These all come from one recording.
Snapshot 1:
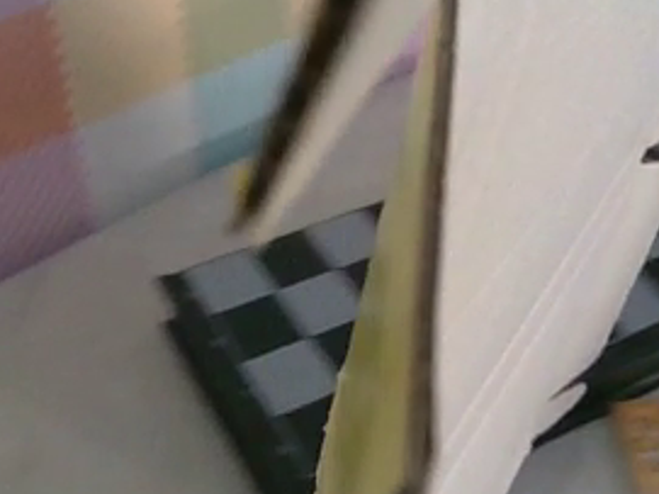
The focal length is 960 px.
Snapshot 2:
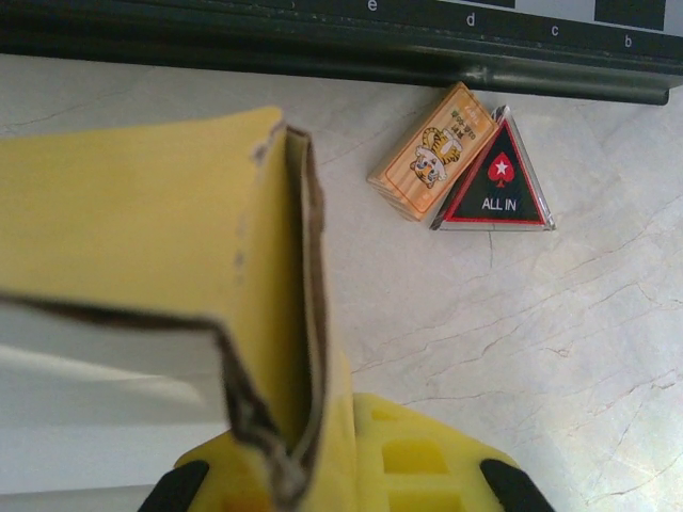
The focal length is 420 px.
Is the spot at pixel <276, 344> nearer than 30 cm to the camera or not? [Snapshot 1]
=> no
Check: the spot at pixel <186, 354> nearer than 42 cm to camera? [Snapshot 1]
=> no
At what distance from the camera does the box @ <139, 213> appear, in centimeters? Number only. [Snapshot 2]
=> 14
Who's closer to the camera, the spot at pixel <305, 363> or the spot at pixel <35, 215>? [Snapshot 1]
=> spot at pixel <305, 363>
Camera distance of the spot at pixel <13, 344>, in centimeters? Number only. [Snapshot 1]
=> 57
